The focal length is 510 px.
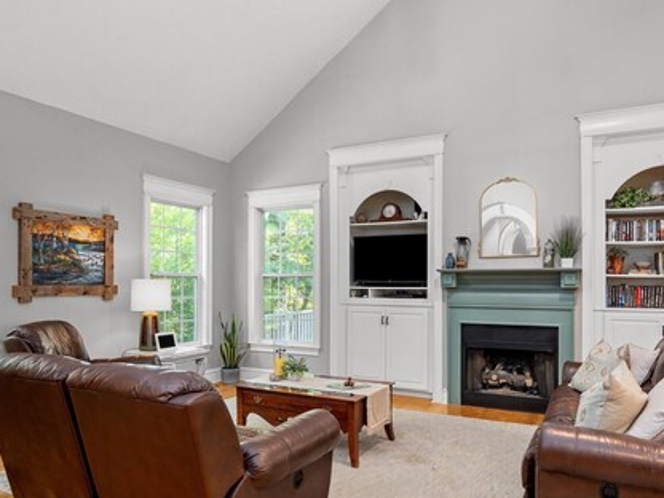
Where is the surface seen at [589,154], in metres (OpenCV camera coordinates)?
(2.45, -0.89, 4.91)

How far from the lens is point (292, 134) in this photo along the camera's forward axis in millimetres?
6502

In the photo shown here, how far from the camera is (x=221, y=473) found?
6.24 ft

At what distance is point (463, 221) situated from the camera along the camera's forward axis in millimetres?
5462

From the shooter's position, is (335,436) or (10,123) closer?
(335,436)

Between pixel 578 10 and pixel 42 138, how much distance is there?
5193 millimetres

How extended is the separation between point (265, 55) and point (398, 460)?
14.2 ft

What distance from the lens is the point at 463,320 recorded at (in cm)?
531

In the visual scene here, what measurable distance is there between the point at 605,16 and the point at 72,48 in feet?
15.9

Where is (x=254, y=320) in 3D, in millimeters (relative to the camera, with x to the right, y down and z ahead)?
(-1009, 936, 6656)

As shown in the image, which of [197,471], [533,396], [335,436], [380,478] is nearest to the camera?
[197,471]

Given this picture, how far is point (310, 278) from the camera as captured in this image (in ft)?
21.0

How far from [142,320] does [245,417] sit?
76.3 inches

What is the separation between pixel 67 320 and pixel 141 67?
98.3 inches

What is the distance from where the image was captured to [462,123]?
553 centimetres

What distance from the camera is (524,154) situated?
5.22m

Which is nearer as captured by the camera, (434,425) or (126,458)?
(126,458)

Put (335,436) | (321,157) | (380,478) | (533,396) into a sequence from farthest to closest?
(321,157) > (533,396) > (380,478) > (335,436)

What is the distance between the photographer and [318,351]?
617cm

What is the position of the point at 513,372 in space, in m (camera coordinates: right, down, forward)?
(1.89, 1.30, 5.29)

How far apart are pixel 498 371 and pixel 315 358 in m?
2.14

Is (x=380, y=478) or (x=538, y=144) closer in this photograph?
(x=380, y=478)

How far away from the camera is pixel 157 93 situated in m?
5.35
